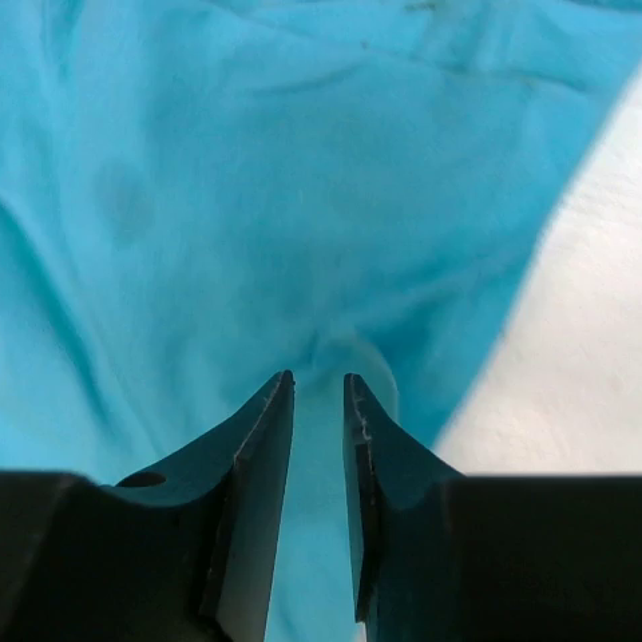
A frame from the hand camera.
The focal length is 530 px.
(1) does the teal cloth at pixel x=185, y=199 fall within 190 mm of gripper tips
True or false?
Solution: true
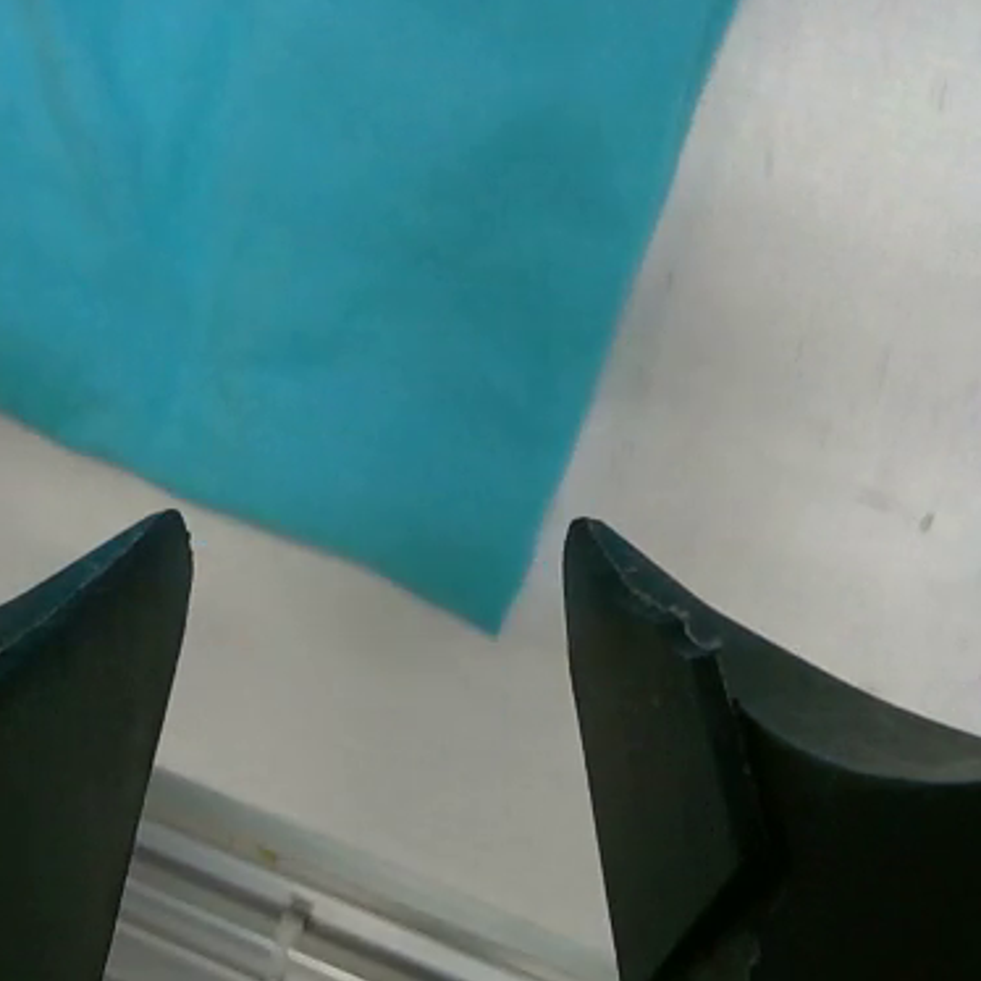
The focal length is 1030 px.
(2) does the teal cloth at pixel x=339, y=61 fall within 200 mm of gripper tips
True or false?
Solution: true
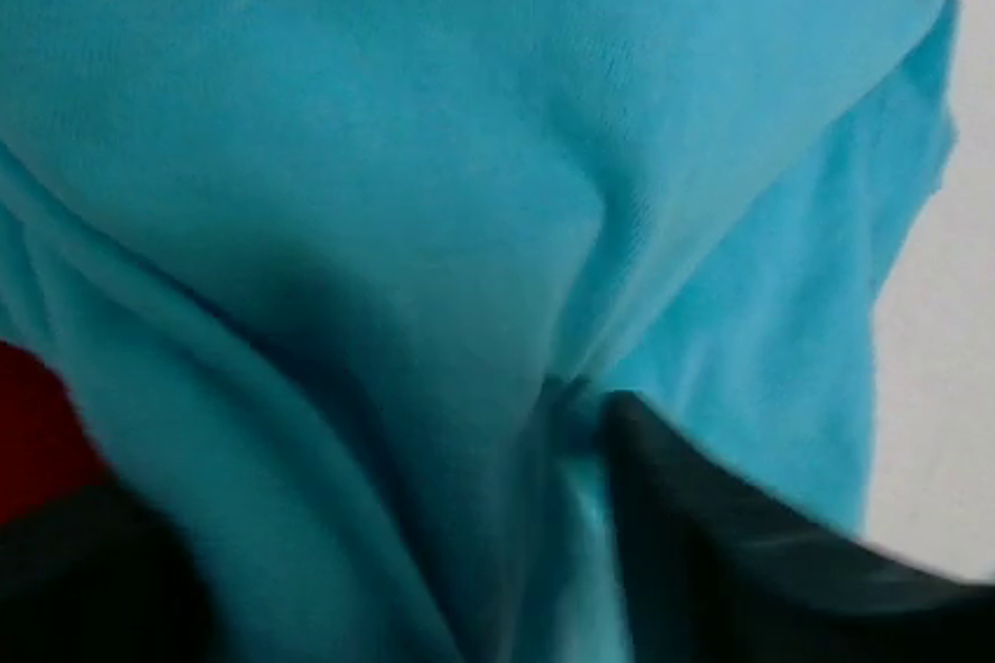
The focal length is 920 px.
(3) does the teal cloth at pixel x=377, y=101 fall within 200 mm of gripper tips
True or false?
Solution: true
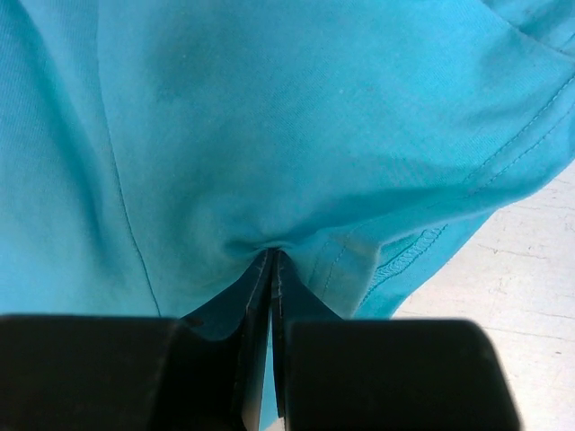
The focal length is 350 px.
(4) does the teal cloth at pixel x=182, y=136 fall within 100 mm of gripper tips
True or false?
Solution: true
